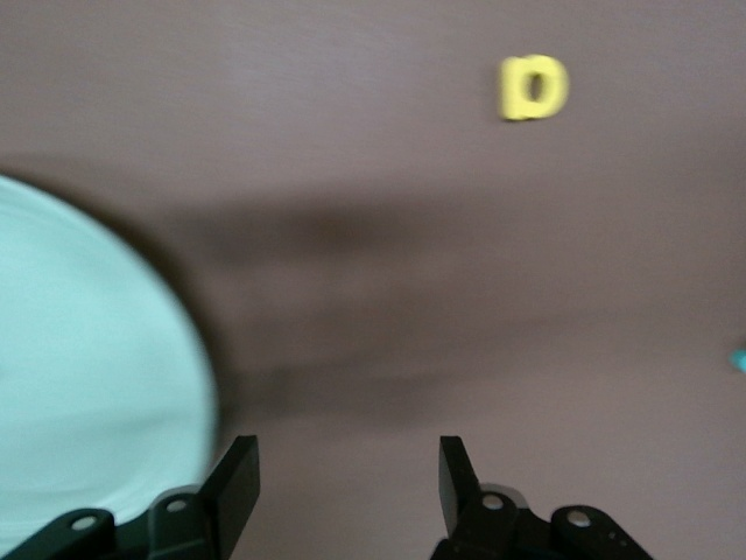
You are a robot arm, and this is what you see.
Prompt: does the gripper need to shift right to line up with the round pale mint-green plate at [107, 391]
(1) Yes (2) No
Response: 2

